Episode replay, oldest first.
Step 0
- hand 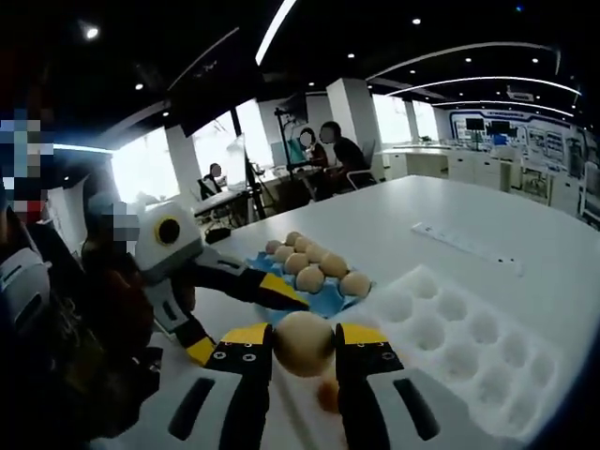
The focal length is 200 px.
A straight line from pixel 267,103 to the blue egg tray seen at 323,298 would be two hundred two inches long.
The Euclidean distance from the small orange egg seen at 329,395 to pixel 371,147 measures ninety-two inches.
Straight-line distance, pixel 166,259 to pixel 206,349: four inches.
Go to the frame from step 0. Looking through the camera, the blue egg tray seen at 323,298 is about ten inches away.
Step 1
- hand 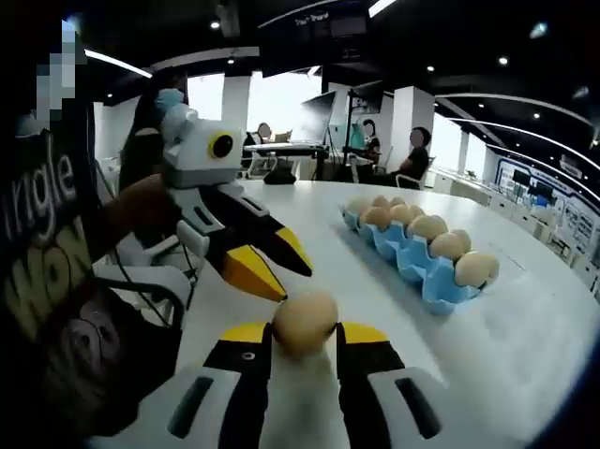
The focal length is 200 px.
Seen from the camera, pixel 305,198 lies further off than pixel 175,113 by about thirteen inches.
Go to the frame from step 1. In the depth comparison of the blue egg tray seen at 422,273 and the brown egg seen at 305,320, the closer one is the brown egg.
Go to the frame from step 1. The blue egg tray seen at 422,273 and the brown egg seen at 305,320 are five inches apart.
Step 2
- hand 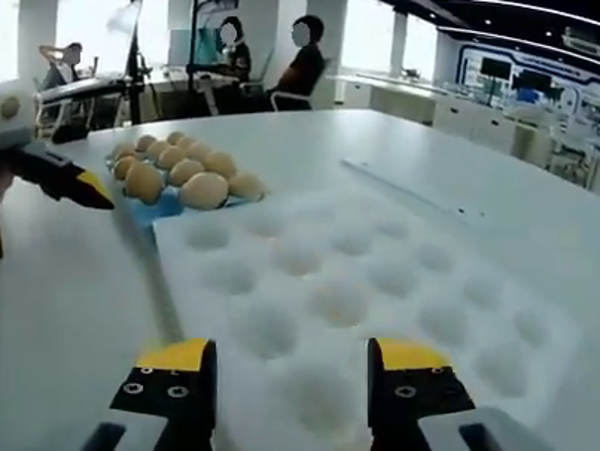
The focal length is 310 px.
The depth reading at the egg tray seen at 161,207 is eleven inches.
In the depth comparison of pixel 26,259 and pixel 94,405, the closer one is pixel 94,405.
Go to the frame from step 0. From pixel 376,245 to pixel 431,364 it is twelve inches.
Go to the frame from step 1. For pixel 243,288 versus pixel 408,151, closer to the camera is pixel 243,288.
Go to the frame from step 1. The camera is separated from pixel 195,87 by one hundred twenty-eight inches.
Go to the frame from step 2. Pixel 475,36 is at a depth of two hundred thirteen inches.
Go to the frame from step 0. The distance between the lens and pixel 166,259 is six inches.
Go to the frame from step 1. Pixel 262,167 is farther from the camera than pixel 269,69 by sixty-seven inches.
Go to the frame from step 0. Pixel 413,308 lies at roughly eight inches from the camera.
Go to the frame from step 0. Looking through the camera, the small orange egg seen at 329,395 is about five inches away.
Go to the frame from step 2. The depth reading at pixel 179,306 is seven inches.
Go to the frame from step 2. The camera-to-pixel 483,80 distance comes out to one hundred ninety-two inches.
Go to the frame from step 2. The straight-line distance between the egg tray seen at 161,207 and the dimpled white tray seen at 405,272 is nine inches.
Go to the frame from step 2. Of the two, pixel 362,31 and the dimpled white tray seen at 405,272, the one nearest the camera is the dimpled white tray seen at 405,272.
